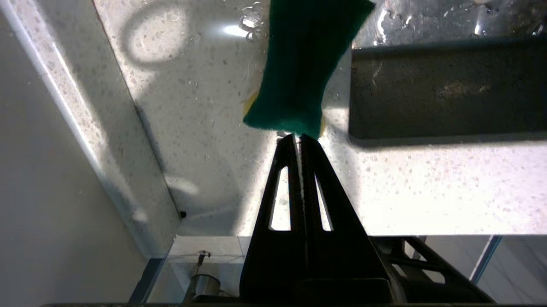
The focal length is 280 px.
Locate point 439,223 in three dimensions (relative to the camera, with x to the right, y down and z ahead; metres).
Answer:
(0.151, 0.060, 0.250)

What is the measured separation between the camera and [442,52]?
1.190 ft

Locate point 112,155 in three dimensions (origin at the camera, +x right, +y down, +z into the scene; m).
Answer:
(-0.108, -0.001, 0.187)

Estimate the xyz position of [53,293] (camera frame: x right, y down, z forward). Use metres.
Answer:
(-0.124, 0.077, 0.156)

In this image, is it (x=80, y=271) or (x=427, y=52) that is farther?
(x=427, y=52)

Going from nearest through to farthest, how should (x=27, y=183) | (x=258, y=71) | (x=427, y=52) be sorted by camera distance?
(x=27, y=183) → (x=258, y=71) → (x=427, y=52)

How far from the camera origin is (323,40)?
0.508 feet

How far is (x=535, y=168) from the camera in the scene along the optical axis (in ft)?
0.69

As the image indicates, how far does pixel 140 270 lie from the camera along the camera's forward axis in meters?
0.23

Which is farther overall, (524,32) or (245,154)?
(524,32)

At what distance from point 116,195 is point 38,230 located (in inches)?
2.26

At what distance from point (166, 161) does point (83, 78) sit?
0.09 meters

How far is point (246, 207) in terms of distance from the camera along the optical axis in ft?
0.86

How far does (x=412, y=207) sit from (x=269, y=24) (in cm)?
19.2

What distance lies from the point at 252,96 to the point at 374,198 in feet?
0.45

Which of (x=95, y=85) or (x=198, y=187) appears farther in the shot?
(x=198, y=187)

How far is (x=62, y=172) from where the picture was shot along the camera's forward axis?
164 millimetres

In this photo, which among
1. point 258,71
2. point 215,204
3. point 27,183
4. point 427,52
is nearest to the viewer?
point 27,183

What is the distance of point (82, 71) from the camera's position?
164 millimetres

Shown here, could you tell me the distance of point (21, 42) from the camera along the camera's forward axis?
0.14 m

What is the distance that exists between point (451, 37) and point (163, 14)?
1.153ft

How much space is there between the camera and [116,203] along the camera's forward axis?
0.676 ft

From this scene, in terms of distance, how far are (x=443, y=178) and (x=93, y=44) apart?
0.27m
